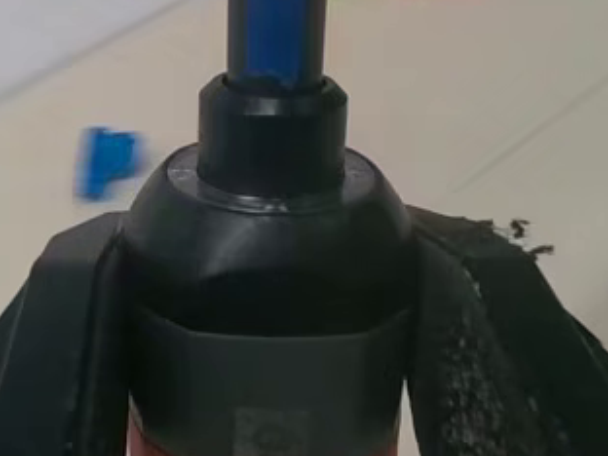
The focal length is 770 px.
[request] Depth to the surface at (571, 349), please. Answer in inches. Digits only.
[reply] 2.7
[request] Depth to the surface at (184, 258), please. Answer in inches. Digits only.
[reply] 3.0
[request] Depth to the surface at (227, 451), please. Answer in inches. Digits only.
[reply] 3.3
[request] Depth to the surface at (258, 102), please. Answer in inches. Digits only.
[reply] 3.0
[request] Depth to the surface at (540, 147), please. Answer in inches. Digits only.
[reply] 13.2
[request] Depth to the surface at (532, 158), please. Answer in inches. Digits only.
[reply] 13.0
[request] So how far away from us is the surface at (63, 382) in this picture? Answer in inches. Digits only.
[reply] 2.5
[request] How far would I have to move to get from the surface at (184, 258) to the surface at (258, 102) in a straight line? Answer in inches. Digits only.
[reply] 0.7
